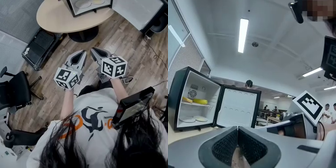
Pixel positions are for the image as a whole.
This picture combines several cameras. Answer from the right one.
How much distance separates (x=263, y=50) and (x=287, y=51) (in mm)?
1206

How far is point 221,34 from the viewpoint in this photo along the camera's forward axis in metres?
1.945

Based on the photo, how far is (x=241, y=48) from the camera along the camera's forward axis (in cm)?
221.3

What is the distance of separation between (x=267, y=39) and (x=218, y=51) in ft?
8.019

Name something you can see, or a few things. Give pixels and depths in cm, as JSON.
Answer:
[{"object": "fridge", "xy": [175, 98], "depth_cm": 26.0}, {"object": "corn", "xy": [200, 102], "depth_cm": 50.2}]

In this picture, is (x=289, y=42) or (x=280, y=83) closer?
(x=289, y=42)

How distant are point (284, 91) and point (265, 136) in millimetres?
4172

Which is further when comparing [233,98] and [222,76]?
[222,76]

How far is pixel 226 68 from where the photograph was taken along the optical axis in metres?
3.193

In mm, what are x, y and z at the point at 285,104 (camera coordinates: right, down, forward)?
(2658, 1536, 4970)

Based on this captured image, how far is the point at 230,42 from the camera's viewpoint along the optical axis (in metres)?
2.709

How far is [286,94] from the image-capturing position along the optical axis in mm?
3785

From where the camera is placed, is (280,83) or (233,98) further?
(280,83)

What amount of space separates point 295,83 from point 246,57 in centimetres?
345.2

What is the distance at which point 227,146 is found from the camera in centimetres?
6.1

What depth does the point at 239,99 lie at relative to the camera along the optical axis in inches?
25.26

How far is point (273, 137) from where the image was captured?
6.5 centimetres

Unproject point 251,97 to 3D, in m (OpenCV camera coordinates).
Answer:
(-0.002, 0.135, 0.656)
